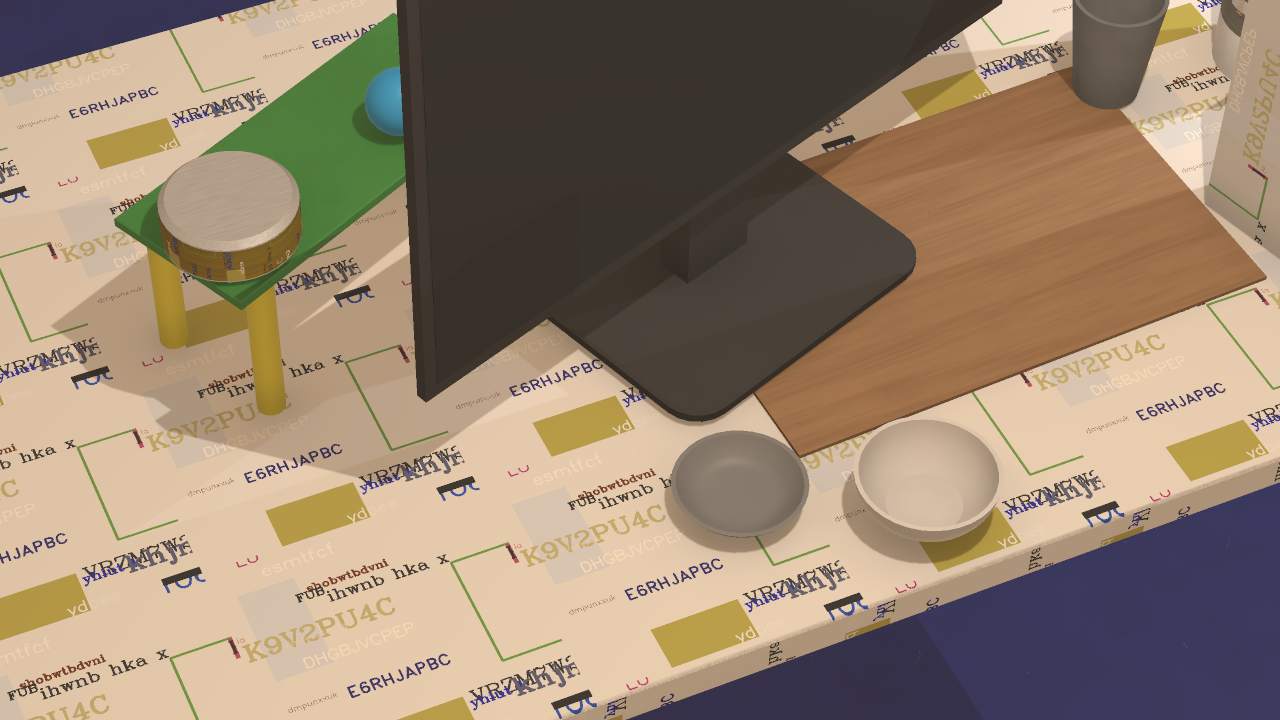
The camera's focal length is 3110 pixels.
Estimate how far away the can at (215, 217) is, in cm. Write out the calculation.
Real span ≈ 8.3 cm
Edges: (160, 224), (300, 208)
Apparent span = √((300 − 160)² + (224 − 208)²) = 141 px
Depth = focal length × real span ÷ apparent span = 3110 × 8.3 ÷ 141 = 183.1 cm
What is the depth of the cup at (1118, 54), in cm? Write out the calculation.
Real span ≈ 5.3 cm
Edges: (1072, 54), (1150, 54)
Apparent span = 1150 − 1072 = 78 px
Depth = focal length × real span ÷ apparent span = 3110 × 5.3 ÷ 78 = 211.3 cm
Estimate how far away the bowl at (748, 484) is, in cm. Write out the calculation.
Real span ≈ 8.4 cm
Edges: (671, 484), (808, 484)
Apparent span = 808 − 671 = 137 px
Depth = focal length × real span ÷ apparent span = 3110 × 8.4 ÷ 137 = 190.7 cm
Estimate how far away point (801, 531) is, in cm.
190.3
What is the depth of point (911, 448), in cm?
193.0
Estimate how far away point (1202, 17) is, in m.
2.23
